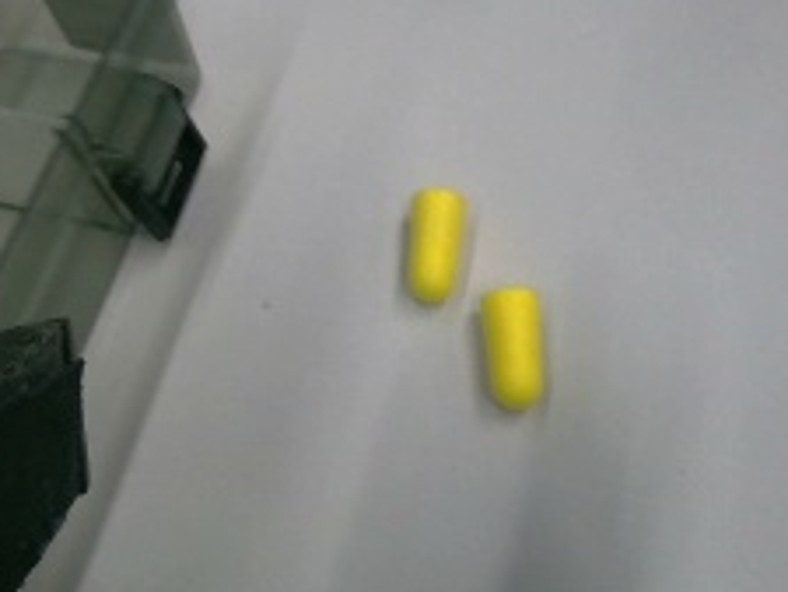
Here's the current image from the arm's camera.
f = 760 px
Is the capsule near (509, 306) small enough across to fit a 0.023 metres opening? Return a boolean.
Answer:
true
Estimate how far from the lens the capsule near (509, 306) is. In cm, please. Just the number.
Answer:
15.8
